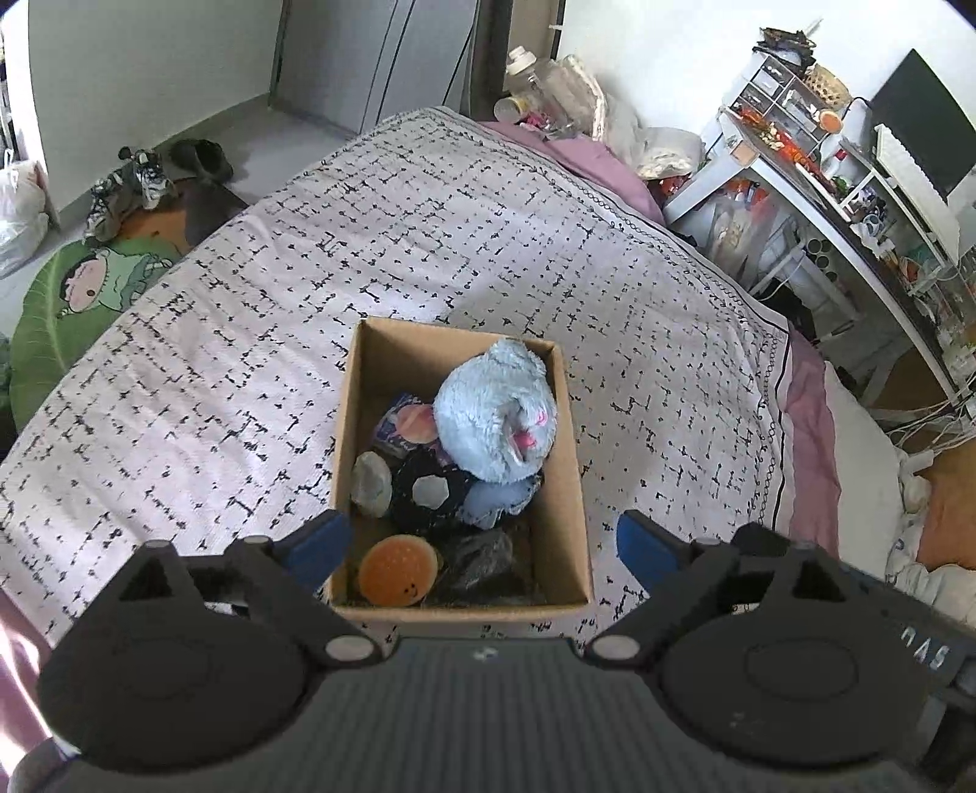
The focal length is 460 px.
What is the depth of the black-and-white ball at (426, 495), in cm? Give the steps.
Actual span ≈ 5.1 cm
Edge pixels: (393, 480), (457, 509)
Span in the image = √((457 − 393)² + (509 − 480)²) = 70 px
Distance from the camera = focal length × actual span / span in the image = 460 × 5.1 / 70 = 33.5 cm
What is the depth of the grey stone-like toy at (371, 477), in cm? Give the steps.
Actual span ≈ 4.6 cm
Edge pixels: (371, 451), (371, 516)
Span in the image = 516 − 451 = 65 px
Distance from the camera = focal length × actual span / span in the image = 460 × 4.6 / 65 = 32.6 cm
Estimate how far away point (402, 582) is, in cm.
28.1
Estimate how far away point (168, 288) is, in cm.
34.4
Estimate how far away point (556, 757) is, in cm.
4.0
